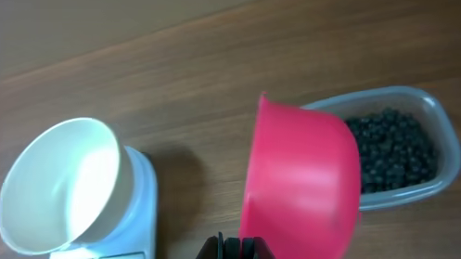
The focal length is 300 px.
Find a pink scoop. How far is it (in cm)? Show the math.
Location: (300, 203)
Opposite edges: (247, 180), (359, 197)
Apparent size = sqrt((359 - 247)^2 + (197 - 180)^2) = 113 px
Actual size: about 4.3 cm
Distance = focal length * actual size / apparent size = 300 * 4.3 / 113 = 11.4 cm
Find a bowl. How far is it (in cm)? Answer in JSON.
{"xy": [408, 99], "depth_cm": 31.4}
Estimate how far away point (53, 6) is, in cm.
51.4
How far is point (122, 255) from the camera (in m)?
0.372
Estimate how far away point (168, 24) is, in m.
0.571
